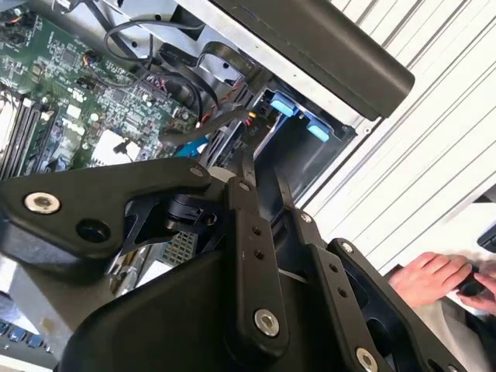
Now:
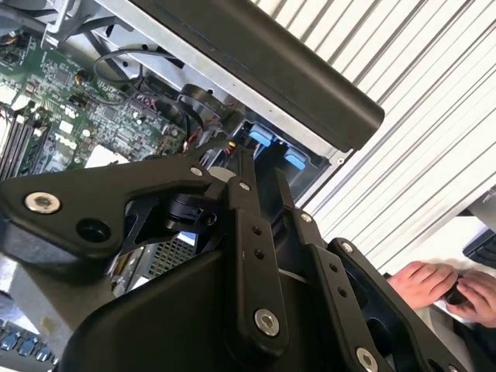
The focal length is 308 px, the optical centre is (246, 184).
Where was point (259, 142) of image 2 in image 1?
[281, 113]
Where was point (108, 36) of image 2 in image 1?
[120, 6]
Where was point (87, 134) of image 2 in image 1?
[95, 118]
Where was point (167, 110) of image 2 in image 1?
[178, 92]
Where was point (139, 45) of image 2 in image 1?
[151, 15]
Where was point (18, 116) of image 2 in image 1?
[25, 100]
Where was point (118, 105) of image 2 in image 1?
[127, 87]
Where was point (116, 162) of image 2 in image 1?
[125, 148]
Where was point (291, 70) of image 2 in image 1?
[317, 31]
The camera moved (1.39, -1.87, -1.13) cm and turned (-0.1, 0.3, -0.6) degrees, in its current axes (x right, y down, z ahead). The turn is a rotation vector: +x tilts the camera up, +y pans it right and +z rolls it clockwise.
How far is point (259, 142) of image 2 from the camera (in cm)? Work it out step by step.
In image 1: (281, 113)
Lens distortion: small
Without the rotation = (281, 113) rotated by (0.1, -0.3, 0.6) degrees = (280, 113)
Shift in y = 113 − 142 = -29 px
Pixels from centre = 113 − 184 = -71 px
Depth = (focal length × move down − pixels from centre × move ahead) ÷ shift = (308 × (-1.87) − (-71) × (-1.13)) ÷ (-29) = (-575.96 − 80.23) ÷ (-29) = -656.19 ÷ (-29) = 22.6 cm
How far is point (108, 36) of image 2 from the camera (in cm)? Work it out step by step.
In image 1: (120, 6)
Lens distortion: small
Without the rotation = (120, 6) rotated by (0.1, -0.3, 0.6) degrees = (120, 4)
Shift in y = 4 − 36 = -32 px
Pixels from centre = 4 − 184 = -180 px
Depth = (focal length × move down − pixels from centre × move ahead) ÷ shift = (308 × (-1.87) − (-180) × (-1.13)) ÷ (-32) = (-575.96 − 203.4) ÷ (-32) = -779.36 ÷ (-32) = 24.4 cm
